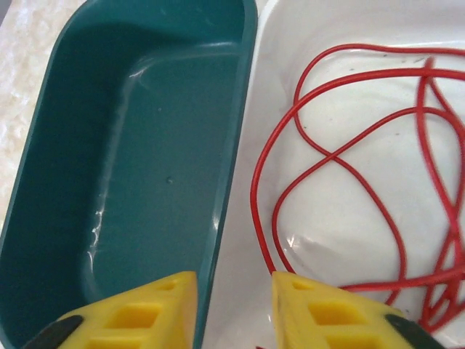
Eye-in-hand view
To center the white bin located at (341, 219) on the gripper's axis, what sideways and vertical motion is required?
Right by 6.5 cm, down by 2.3 cm.
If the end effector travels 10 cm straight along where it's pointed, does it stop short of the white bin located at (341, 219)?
No.
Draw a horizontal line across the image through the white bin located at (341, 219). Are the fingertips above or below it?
Below.
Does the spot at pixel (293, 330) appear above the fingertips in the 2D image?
No.
